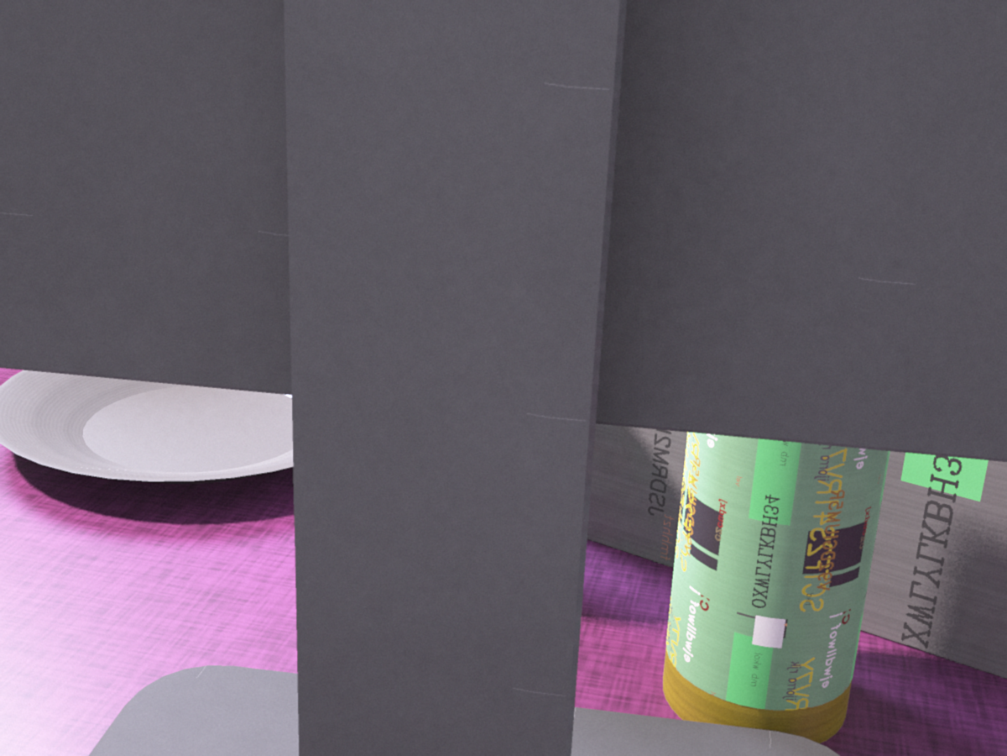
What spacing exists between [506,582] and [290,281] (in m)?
0.069

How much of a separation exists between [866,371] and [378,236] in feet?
0.319

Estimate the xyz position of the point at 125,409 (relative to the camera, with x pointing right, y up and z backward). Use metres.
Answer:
(-0.182, -0.015, -0.595)

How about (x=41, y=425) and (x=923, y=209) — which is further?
(x=41, y=425)

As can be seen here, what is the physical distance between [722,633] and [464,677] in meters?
0.146

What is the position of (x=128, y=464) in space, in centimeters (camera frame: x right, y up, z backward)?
(-16.3, -3.8, -53.7)

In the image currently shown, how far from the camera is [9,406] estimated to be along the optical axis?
56.0 centimetres

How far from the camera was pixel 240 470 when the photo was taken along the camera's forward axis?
0.512 m

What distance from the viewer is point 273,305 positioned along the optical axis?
25.1cm

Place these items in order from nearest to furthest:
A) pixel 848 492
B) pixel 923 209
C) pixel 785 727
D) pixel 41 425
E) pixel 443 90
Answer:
pixel 443 90 < pixel 923 209 < pixel 848 492 < pixel 785 727 < pixel 41 425

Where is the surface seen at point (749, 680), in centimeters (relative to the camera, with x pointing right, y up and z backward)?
(7.4, -9.0, -37.0)

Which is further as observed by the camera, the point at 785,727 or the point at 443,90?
the point at 785,727

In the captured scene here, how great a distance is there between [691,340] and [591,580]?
0.243 metres

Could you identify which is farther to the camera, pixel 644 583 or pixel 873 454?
pixel 644 583

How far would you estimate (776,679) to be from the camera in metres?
0.368

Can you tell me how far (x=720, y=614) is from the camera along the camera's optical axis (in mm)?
368

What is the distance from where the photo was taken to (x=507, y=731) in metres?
0.247

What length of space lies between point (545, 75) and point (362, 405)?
2.69 inches

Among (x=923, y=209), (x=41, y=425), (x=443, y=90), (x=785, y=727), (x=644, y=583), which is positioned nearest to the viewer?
(x=443, y=90)

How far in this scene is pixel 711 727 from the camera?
1.215 ft

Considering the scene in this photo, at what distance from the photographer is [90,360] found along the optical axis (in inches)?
10.29

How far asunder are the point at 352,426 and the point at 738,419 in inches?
3.01

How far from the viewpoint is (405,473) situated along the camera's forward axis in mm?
230
